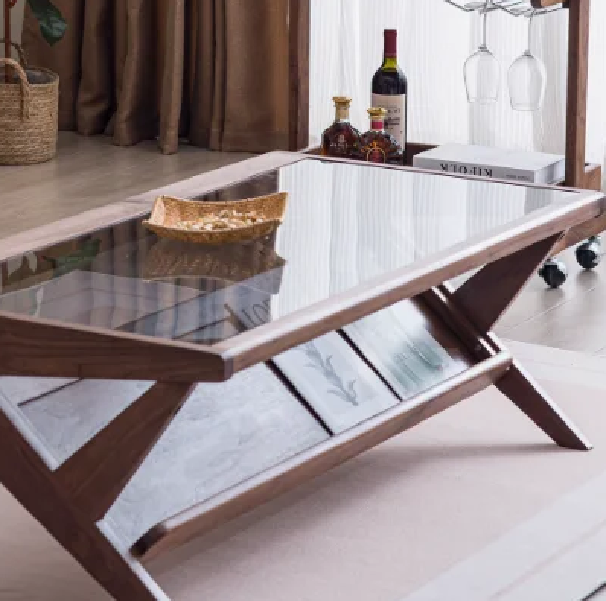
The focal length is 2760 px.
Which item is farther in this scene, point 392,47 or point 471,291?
point 392,47

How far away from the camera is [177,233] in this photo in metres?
3.75

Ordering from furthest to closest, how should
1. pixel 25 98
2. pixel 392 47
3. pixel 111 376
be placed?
1. pixel 25 98
2. pixel 392 47
3. pixel 111 376

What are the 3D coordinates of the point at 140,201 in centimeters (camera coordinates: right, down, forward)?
(-24, -15, 405)

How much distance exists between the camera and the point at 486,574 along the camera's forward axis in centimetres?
368

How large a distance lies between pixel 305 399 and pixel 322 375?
0.10m

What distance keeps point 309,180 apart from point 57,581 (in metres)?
1.00

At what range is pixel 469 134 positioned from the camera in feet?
23.6

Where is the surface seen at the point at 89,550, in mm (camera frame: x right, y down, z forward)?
(-255, 298, 3293)

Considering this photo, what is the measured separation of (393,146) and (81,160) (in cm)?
206

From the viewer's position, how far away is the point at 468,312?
438 cm

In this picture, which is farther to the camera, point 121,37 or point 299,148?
point 121,37

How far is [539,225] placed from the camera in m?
3.98

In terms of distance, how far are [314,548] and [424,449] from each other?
0.60 meters

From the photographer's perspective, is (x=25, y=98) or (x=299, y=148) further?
(x=25, y=98)

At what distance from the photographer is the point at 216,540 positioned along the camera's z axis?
383cm

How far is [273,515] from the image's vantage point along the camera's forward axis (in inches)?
156

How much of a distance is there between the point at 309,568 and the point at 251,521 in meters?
0.25

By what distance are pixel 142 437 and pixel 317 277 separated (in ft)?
1.47

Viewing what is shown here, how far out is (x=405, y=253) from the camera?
3.74m

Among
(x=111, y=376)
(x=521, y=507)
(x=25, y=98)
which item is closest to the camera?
(x=111, y=376)

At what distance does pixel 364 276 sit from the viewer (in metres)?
3.57

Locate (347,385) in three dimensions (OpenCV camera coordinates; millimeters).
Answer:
(65, 124, 4006)
